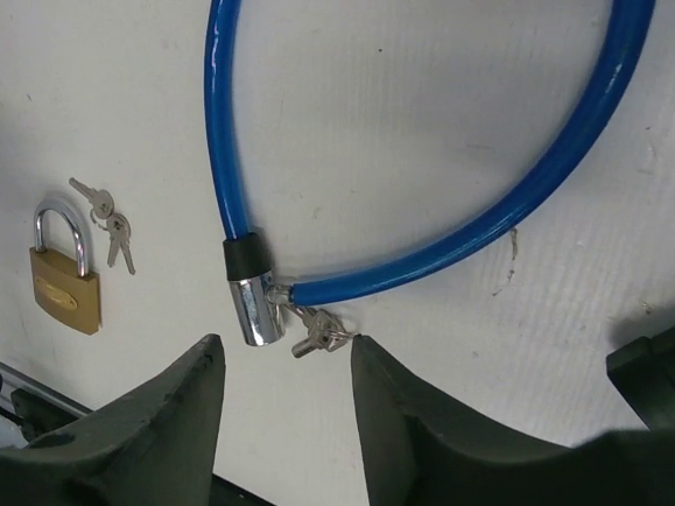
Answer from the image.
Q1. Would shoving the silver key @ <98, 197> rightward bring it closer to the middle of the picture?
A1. yes

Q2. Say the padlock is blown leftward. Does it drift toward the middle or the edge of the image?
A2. the edge

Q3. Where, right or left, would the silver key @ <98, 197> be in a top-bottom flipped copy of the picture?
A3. left

